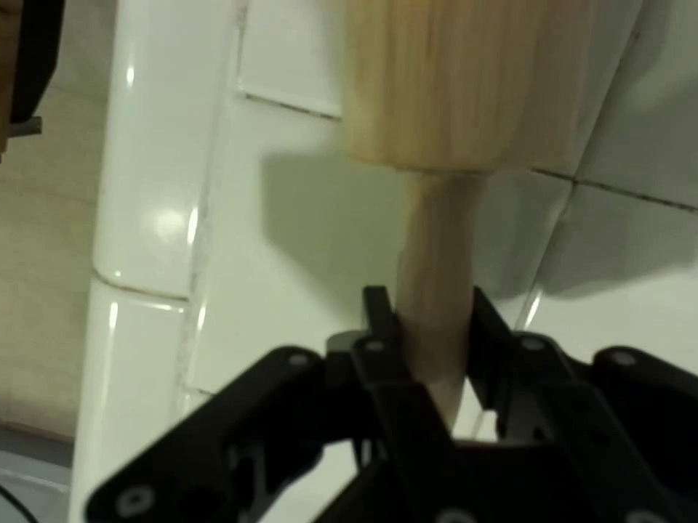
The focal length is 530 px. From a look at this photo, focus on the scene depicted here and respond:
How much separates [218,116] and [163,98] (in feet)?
0.06

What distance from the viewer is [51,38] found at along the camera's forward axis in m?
0.40

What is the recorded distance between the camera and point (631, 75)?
6.25 inches

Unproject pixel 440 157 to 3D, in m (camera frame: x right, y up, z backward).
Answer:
(0.019, 0.022, -0.114)

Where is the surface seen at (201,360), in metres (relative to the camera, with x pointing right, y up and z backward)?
(-0.055, -0.037, -0.197)

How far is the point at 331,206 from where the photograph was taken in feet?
0.58

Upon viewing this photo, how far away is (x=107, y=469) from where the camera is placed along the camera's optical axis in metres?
0.21

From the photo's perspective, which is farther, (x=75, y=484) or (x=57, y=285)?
(x=57, y=285)

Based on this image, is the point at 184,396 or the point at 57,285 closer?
the point at 184,396

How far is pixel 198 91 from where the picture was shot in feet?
0.55

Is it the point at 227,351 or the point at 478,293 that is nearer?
the point at 478,293

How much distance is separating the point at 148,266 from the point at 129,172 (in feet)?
0.11

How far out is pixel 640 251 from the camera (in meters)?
0.17

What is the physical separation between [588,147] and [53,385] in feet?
4.42

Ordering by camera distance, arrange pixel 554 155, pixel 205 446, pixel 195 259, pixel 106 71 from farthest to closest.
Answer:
pixel 106 71
pixel 195 259
pixel 554 155
pixel 205 446

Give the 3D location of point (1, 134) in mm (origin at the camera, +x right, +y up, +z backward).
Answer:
(-247, 90, -371)

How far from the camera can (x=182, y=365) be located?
0.651 ft

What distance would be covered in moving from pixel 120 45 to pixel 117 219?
5.7 cm

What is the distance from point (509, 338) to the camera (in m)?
0.14

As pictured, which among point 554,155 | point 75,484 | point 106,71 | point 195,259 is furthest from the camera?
point 106,71

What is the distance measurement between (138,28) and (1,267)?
47.47 inches

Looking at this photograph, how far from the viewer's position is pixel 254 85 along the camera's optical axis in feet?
0.54
